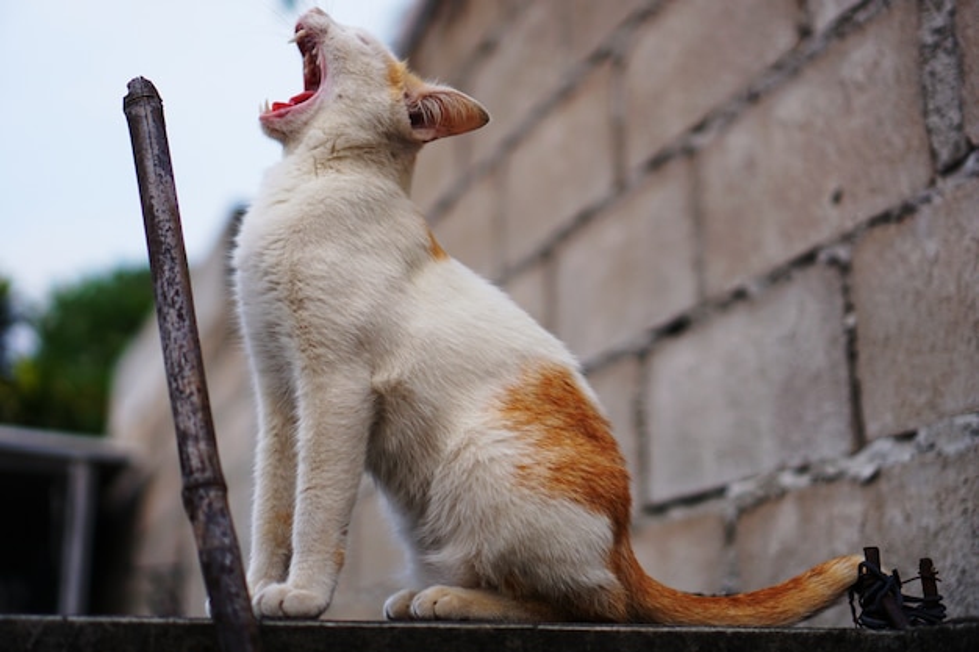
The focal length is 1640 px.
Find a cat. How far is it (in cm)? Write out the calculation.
Position in the image: (426, 385)
Edge pixels: (261, 113), (571, 619)
Size in pixels = sqrt((571 - 261)^2 + (619 - 113)^2) = 593 px
Actual size ≈ 36.0 cm
Depth = focal length * actual size / size in pixels = 1640 * 36.0 / 593 = 99.6 cm
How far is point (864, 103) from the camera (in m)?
1.269
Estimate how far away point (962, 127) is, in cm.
115.5
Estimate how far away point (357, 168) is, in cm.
105.5
